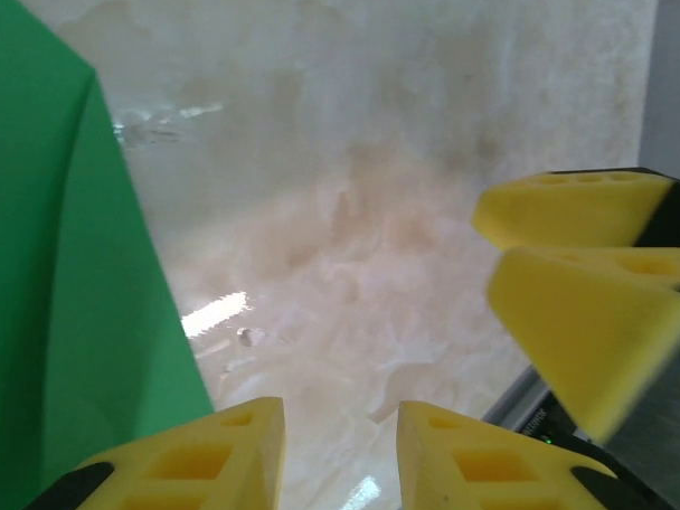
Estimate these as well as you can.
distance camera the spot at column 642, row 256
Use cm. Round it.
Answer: 9 centimeters
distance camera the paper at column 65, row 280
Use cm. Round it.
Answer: 11 centimeters
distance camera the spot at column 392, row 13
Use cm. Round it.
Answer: 16 centimeters
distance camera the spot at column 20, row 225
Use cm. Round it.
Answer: 10 centimeters
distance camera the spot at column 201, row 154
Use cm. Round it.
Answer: 12 centimeters
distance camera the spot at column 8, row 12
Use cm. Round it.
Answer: 9 centimeters
